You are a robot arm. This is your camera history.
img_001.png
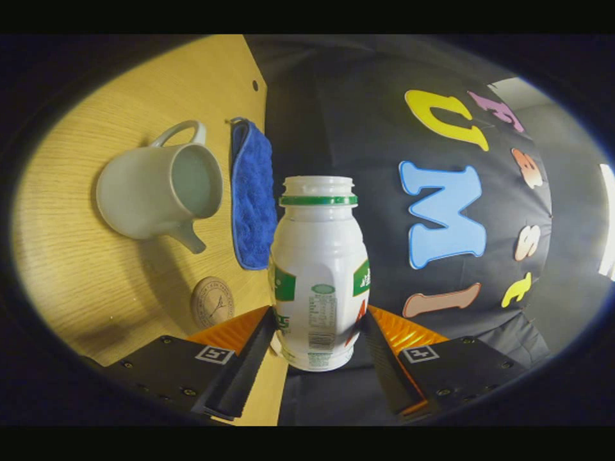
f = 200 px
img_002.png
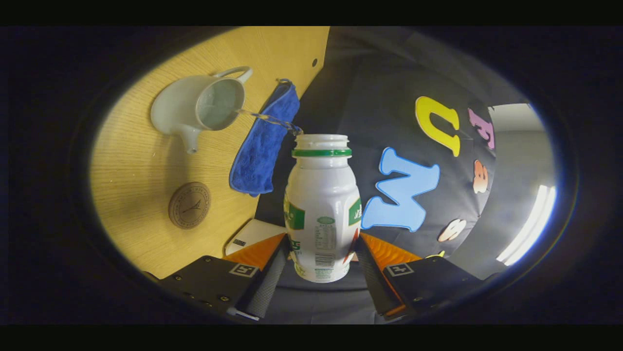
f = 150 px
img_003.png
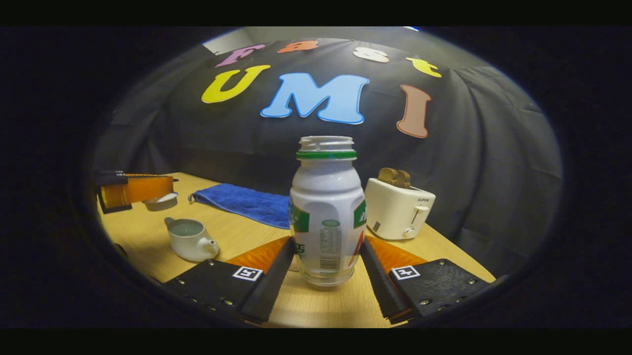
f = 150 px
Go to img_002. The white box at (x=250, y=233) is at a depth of 14 inches.
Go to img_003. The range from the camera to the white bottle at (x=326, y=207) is 4 inches.
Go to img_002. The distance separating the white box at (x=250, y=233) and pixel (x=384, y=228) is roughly 19 inches.
